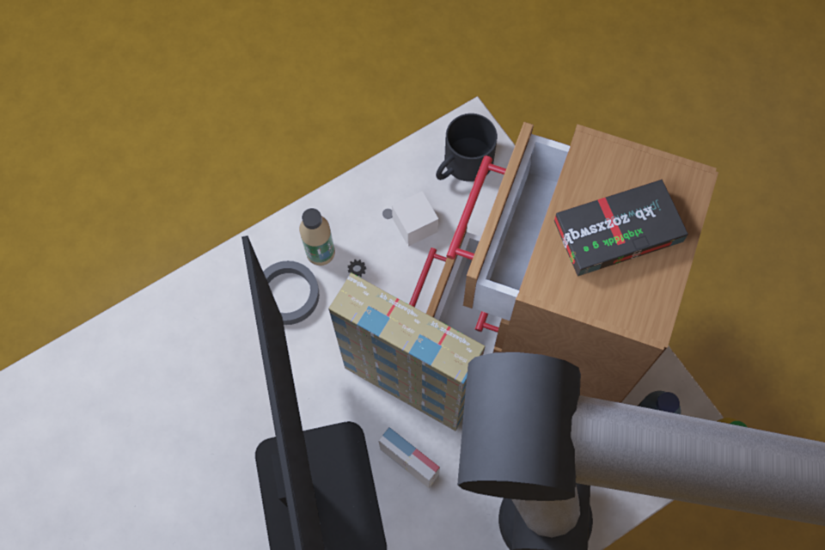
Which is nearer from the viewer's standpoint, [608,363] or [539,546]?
[608,363]

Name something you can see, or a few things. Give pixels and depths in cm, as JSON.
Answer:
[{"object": "box", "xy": [409, 457], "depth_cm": 143.9}, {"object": "gear", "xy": [360, 265], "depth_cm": 161.6}]

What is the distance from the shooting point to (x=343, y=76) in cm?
283.4

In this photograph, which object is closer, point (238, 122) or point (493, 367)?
point (493, 367)

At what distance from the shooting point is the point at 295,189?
2.71 m

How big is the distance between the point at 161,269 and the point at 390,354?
1464 mm

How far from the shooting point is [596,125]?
2.77 meters

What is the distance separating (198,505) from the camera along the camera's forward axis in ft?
4.89

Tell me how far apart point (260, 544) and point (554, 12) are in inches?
77.05

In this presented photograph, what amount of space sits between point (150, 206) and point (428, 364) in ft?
5.38

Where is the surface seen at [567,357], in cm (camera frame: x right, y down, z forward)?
(18.9, 10.1, 121.2)

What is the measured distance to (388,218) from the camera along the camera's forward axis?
165.1 cm

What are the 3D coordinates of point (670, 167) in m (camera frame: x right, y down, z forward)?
(0.298, -0.125, 1.146)

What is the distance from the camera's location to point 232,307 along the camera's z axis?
5.252 ft

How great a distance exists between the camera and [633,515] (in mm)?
1482

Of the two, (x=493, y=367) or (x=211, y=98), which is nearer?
(x=493, y=367)

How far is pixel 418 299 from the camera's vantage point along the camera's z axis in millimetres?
1536

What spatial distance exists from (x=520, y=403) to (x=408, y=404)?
0.70 meters
